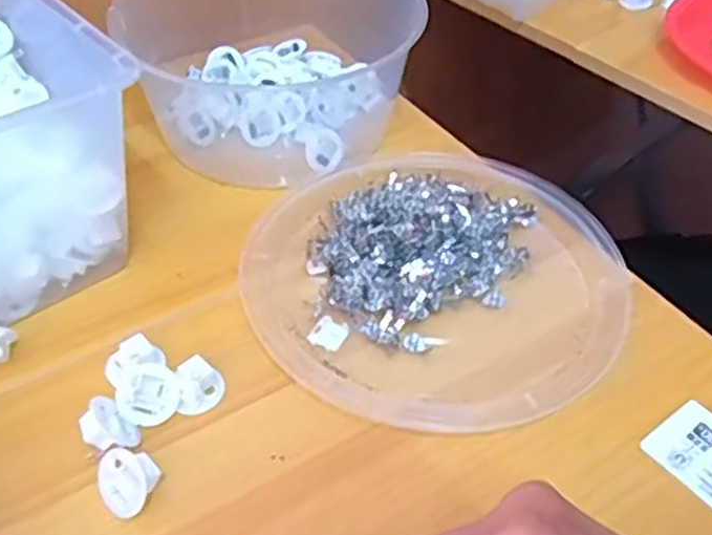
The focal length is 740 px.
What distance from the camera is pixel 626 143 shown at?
3.439 feet

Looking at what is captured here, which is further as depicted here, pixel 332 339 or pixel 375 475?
pixel 332 339

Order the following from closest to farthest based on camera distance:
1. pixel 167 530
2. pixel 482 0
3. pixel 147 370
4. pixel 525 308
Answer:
pixel 167 530
pixel 147 370
pixel 525 308
pixel 482 0

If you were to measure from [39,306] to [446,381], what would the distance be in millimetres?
248

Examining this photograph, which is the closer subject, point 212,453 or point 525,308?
point 212,453

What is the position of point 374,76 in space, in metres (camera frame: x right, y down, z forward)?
(0.015, -0.153, 0.596)

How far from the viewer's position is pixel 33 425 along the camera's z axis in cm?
39.5

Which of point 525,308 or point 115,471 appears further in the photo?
point 525,308

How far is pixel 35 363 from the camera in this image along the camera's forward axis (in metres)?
0.42

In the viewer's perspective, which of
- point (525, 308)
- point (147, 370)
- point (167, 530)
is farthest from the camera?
point (525, 308)

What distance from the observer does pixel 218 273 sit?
1.554 ft

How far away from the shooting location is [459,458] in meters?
0.38

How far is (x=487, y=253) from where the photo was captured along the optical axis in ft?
1.58

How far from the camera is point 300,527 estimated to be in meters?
0.36

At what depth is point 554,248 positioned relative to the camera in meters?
0.50

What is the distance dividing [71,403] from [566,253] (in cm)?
32.1

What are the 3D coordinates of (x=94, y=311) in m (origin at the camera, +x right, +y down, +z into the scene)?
(-0.158, 0.026, 0.450)

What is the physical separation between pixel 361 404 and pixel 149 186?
9.49 inches

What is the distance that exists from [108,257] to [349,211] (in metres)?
0.16

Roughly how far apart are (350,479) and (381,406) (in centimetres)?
4.5

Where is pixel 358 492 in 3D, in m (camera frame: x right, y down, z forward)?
(0.001, 0.112, 0.370)

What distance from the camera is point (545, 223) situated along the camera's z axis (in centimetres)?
51.2

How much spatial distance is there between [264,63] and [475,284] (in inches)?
10.66
